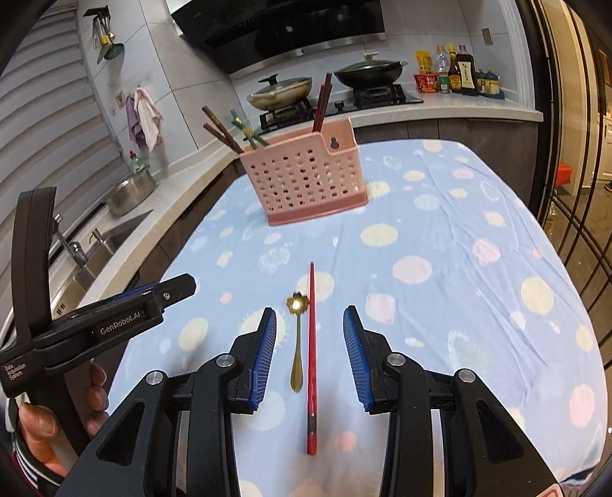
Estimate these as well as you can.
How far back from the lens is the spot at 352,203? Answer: 40.5 cm
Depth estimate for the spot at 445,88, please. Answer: 84.7 cm
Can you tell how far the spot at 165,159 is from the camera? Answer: 92.5 cm
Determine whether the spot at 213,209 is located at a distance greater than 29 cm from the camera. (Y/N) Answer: Y
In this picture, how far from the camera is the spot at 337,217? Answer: 39.6 cm
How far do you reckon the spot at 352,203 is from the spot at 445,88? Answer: 104.1 cm
